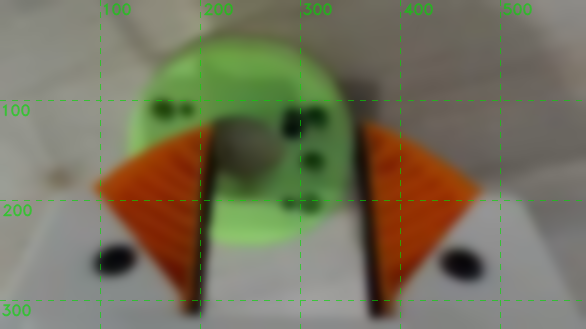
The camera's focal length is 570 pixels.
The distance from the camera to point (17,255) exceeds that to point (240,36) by 6.9 centimetres.
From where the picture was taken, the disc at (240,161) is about 24.2 centimetres away.
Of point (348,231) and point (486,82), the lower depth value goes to point (486,82).
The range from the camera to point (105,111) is 23.7 centimetres.
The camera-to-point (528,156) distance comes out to 24.0 centimetres.
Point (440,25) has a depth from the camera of 21.2 centimetres.
